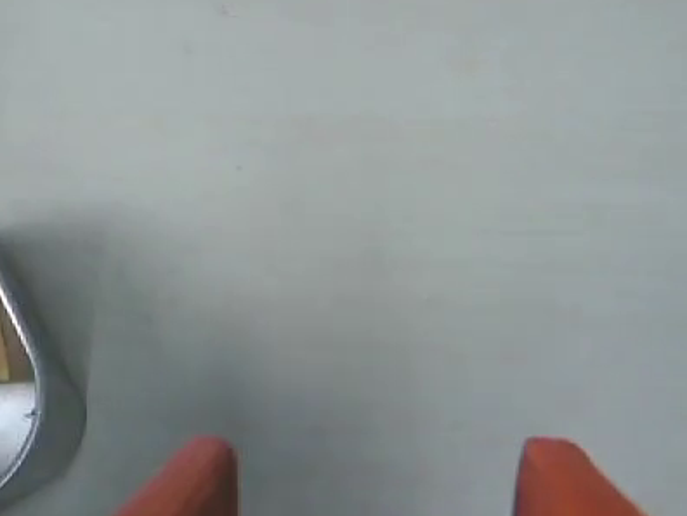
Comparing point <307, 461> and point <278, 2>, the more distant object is point <278, 2>.
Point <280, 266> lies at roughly 37.9 cm from the camera.
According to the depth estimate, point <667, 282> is 35.2 cm from the camera.
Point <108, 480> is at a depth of 36.2 cm.
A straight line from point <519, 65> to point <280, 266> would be 14.4 cm long.
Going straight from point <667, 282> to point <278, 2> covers 22.4 cm.
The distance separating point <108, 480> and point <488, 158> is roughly 21.3 cm.
